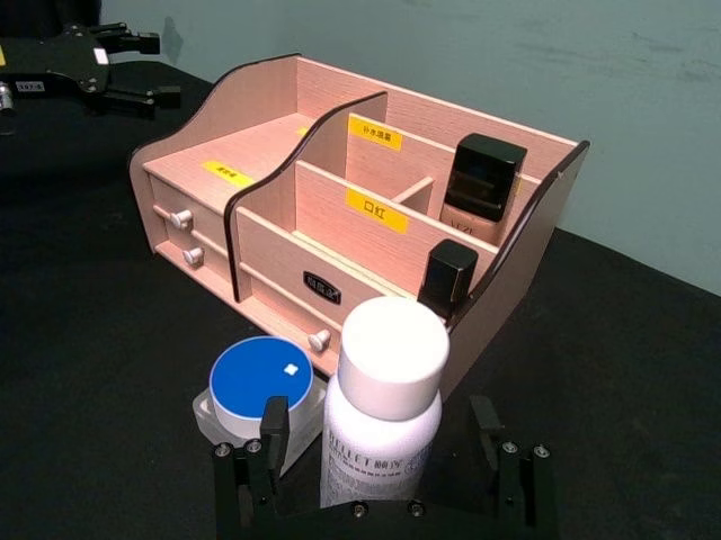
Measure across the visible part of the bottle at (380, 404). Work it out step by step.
Actual size ≈ 4.0 cm
Edges: (325, 398), (441, 411)
Size in the image = sqrt((441 - 325)^2 + (411 - 398)^2) = 117 px
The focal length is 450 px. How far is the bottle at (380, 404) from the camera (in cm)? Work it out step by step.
Distance from the camera = focal length * actual size / size in the image = 450 * 4.0 / 117 = 15.4 cm
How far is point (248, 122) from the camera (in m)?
0.405
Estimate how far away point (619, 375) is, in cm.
31.8
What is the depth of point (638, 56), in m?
0.374
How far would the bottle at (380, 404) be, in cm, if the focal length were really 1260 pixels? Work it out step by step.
Distance from the camera = focal length * actual size / size in the image = 1260 * 4.0 / 117 = 43.1 cm
